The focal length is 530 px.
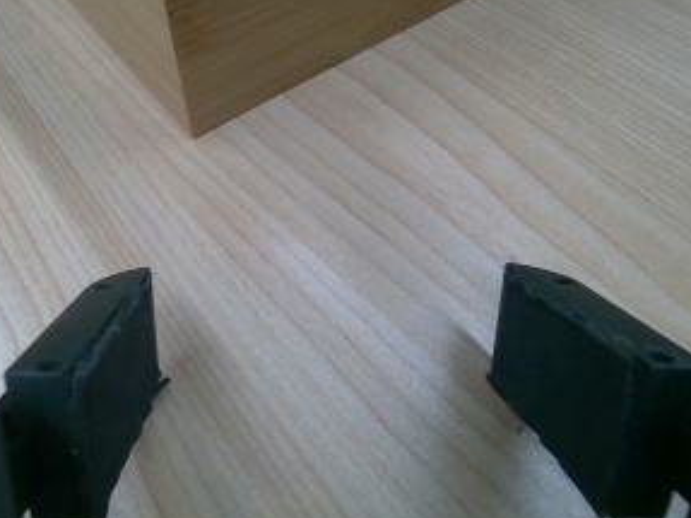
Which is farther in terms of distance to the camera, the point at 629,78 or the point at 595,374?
the point at 629,78

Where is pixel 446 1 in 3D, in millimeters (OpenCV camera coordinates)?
(31, -79, 166)

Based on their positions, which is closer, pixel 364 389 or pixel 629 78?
pixel 364 389

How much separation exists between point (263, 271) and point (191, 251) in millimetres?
17

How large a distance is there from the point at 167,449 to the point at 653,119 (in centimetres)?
14.7

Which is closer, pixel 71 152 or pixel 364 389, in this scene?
pixel 364 389

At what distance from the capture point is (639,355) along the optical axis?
0.219 feet

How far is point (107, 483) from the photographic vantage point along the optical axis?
2.55 inches

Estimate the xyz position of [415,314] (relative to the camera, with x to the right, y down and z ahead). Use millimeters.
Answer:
(14, 12, 113)

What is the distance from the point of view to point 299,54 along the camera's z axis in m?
0.14

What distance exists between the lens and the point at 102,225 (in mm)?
116

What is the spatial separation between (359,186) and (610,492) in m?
0.08

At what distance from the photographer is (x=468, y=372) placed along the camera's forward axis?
10.8cm

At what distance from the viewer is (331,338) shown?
10.9 centimetres

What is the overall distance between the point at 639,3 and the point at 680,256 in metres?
0.10

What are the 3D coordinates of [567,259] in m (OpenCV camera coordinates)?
(0.049, 0.000, 0.124)

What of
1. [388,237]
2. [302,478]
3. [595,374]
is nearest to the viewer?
[595,374]

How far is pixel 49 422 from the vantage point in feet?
0.19

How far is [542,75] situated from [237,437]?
0.13m

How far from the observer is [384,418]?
102 mm

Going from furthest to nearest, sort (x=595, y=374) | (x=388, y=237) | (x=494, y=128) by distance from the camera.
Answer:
(x=494, y=128), (x=388, y=237), (x=595, y=374)

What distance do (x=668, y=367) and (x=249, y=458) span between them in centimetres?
6.7

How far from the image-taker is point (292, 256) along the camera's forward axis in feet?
0.39
